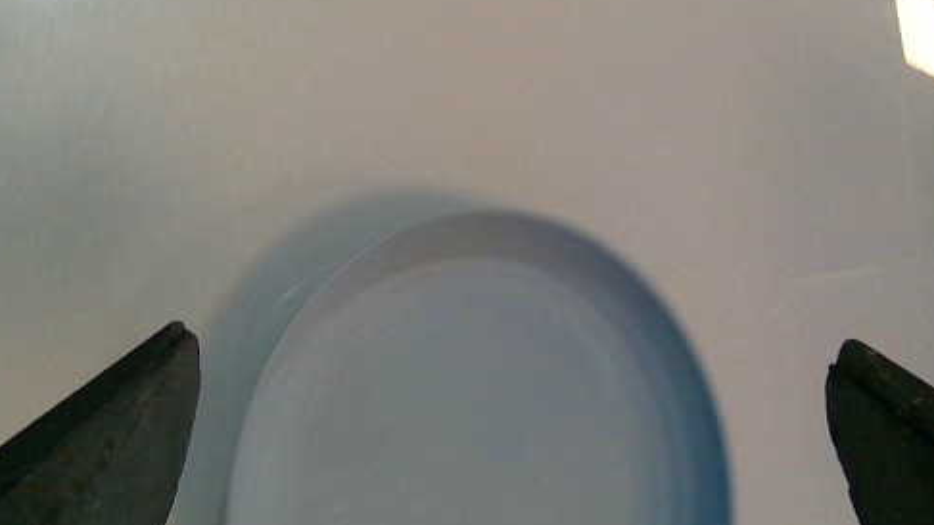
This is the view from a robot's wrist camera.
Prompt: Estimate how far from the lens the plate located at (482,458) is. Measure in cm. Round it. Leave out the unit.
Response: 28

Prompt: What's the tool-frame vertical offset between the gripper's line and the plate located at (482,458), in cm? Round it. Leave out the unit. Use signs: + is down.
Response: 15

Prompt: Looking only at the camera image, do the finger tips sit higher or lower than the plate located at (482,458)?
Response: higher

